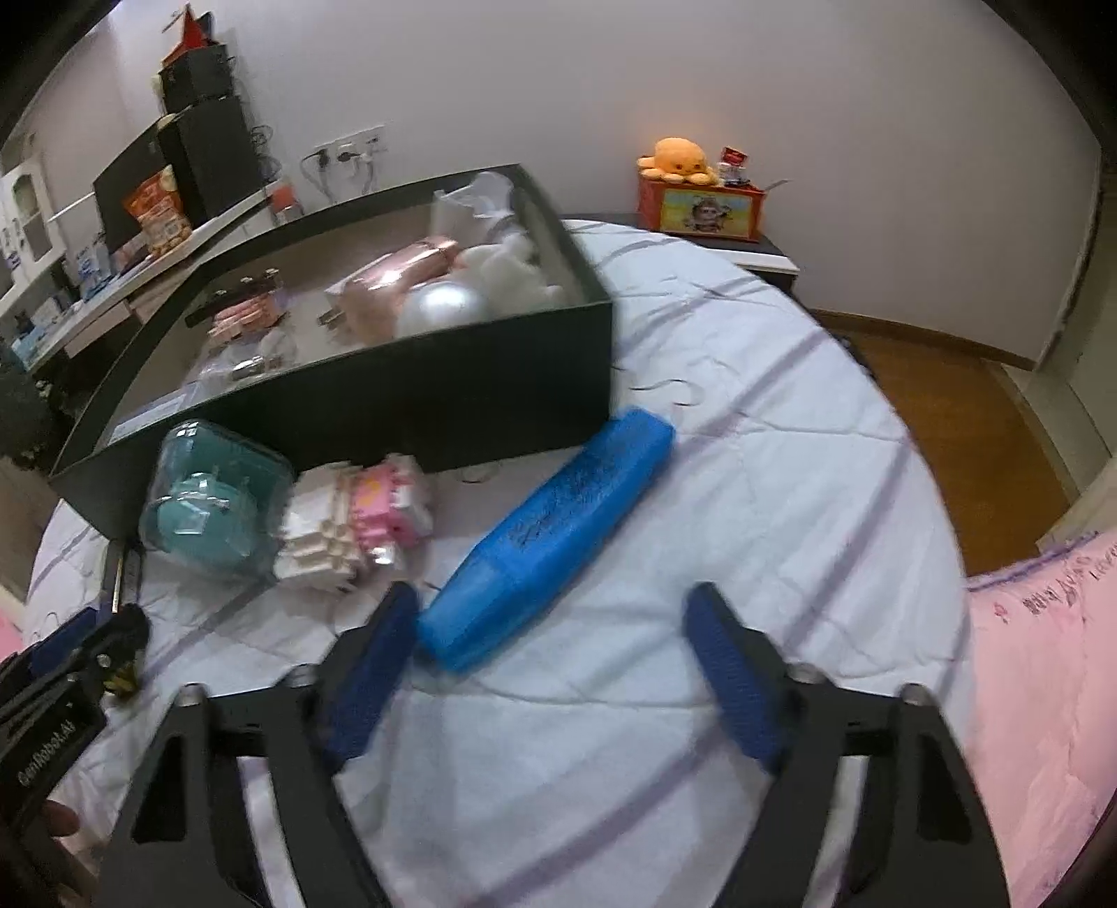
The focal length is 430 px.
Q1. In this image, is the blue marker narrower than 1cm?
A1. No.

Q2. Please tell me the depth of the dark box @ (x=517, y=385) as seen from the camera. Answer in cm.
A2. The dark box @ (x=517, y=385) sits about 12.8cm away.

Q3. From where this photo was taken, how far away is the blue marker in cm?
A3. The blue marker sits about 11.0cm away.

